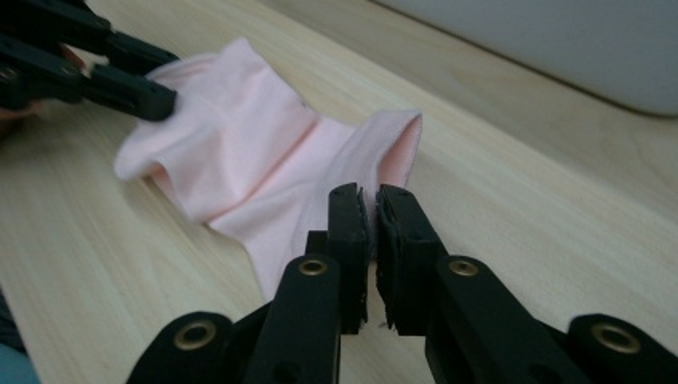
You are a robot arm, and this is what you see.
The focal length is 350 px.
* **the surface at x=518, y=16 distance from viewpoint (millimeters):** 165
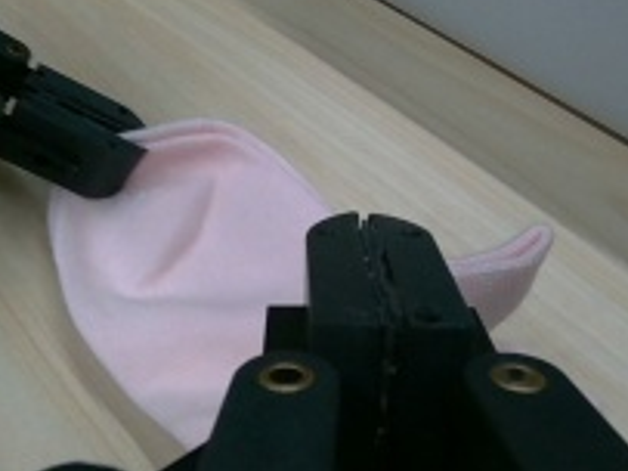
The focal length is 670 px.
* **the surface at x=38, y=277 distance from viewpoint (millimeters):** 206
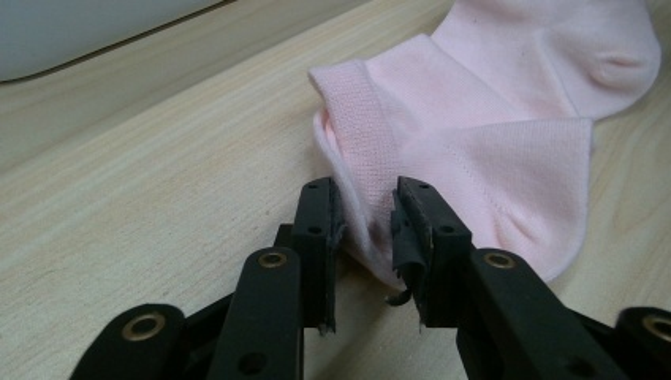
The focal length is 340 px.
* **the pink sock at pixel x=489, y=135 distance from viewpoint (millimeters):** 111
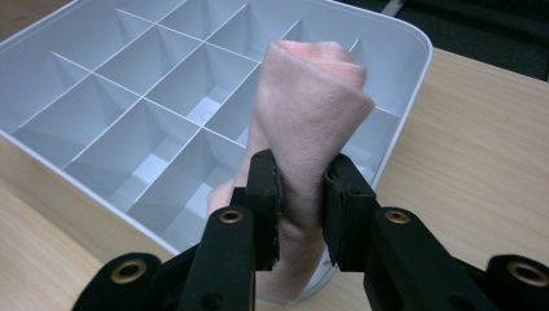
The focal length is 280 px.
* **the pink cloth at pixel x=304, y=122 distance from viewpoint (millimeters):** 83
